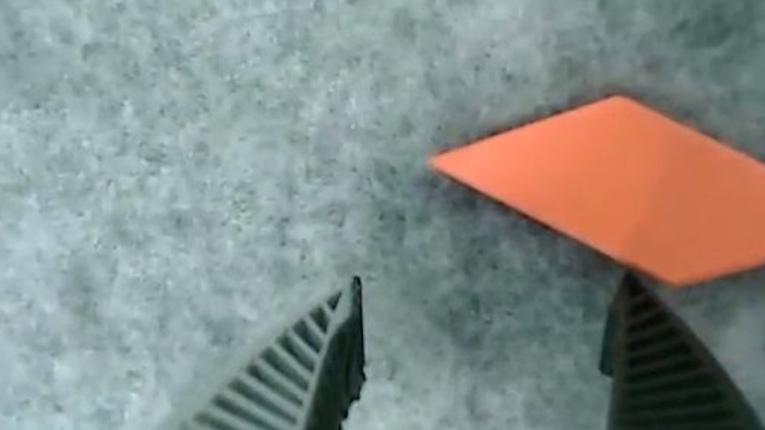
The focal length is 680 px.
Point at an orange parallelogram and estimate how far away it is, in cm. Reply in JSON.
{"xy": [666, 200], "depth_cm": 11.6}
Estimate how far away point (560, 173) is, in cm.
11.8
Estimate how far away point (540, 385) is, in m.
0.130
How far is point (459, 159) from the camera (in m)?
0.121
